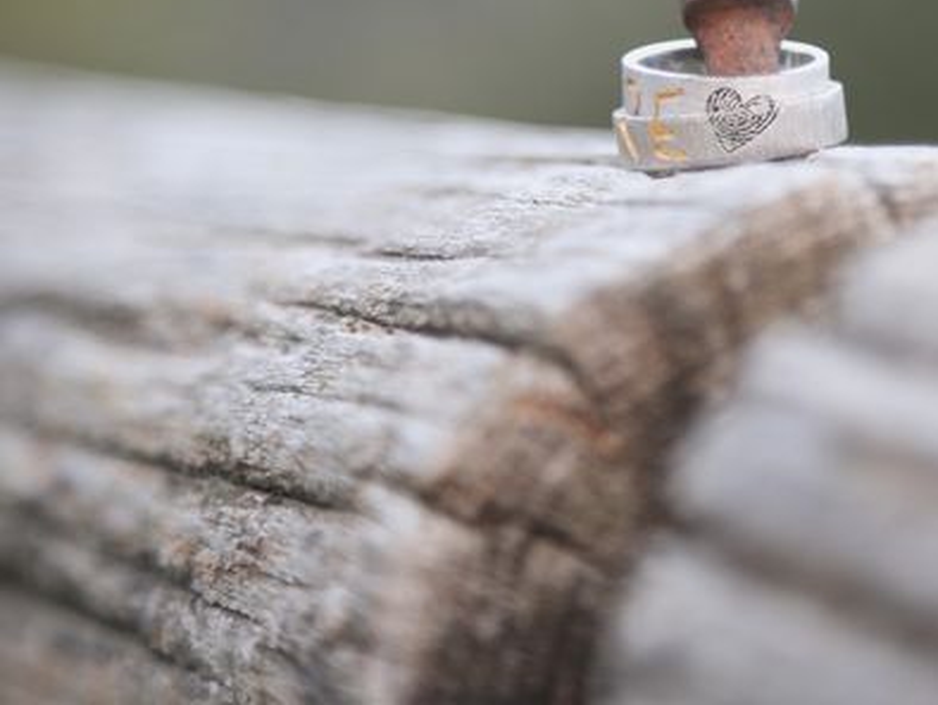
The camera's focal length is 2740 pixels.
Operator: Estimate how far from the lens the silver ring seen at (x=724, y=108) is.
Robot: approx. 26.2 centimeters
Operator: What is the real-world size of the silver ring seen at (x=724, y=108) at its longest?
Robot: approx. 2.2 centimeters
